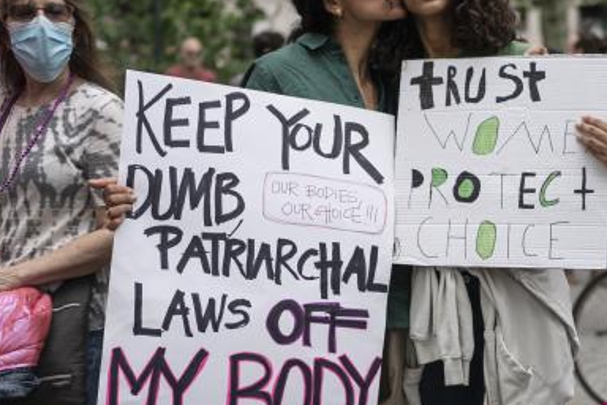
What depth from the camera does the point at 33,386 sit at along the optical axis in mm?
3527

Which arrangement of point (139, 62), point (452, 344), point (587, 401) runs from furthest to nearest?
point (139, 62) > point (587, 401) > point (452, 344)

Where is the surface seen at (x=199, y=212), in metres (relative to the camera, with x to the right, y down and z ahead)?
(-0.25, 0.03, 3.47)

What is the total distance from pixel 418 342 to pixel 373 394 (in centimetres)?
17

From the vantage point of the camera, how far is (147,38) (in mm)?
22651

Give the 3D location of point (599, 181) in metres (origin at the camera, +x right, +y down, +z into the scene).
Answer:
(0.75, -0.06, 3.51)

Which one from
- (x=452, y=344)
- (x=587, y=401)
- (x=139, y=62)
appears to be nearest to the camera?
(x=452, y=344)

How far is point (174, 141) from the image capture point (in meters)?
3.48

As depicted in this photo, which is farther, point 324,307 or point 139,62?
point 139,62

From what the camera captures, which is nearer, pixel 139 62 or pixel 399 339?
pixel 399 339

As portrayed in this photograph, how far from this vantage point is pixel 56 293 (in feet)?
12.1

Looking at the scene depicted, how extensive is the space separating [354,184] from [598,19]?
38.2m

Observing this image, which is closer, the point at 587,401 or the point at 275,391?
the point at 275,391

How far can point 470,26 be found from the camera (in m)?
3.53

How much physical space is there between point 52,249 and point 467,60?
1173mm

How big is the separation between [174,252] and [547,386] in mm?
970

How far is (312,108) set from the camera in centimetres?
349

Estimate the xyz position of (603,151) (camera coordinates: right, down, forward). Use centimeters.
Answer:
(75, -13, 348)

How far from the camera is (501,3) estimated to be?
3.57m

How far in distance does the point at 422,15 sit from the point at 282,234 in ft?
2.16

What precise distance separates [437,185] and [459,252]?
19 cm

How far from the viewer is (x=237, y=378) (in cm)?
345

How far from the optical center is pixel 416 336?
3.46 m
